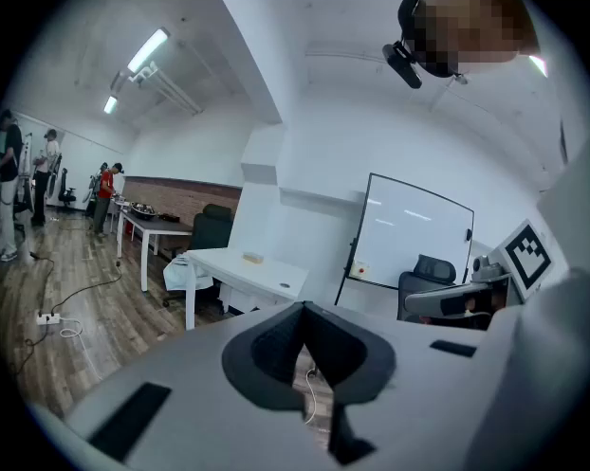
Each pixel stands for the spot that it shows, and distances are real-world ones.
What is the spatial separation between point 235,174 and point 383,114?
6.157 ft

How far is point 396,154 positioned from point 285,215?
52.58 inches

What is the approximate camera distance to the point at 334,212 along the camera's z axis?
1.414 m

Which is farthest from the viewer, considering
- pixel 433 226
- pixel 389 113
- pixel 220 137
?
pixel 220 137

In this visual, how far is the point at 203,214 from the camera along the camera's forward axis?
150.8 cm

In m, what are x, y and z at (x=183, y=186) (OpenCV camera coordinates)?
(-1.819, -0.798, 1.934)

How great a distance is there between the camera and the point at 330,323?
0.075 metres

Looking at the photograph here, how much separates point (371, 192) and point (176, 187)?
111.19 inches

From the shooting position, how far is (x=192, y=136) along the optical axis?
1811 millimetres

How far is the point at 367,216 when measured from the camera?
41.29 inches

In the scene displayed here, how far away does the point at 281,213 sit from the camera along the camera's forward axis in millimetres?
1537

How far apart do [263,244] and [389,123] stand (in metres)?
1.899

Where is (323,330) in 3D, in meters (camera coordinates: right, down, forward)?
(0.018, 0.060, 0.080)

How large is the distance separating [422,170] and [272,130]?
5.183 ft

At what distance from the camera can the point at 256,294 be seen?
0.762 meters

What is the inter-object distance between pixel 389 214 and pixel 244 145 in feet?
5.850

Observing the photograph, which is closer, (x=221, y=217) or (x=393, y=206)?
(x=393, y=206)

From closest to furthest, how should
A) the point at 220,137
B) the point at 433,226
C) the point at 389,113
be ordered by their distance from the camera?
the point at 433,226, the point at 389,113, the point at 220,137

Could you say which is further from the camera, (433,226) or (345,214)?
(345,214)

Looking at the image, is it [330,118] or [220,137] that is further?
[220,137]

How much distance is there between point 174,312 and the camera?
3.582 feet

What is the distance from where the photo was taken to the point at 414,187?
3.162 feet

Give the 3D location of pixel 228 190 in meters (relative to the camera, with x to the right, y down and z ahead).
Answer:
(-0.871, -0.579, 1.725)
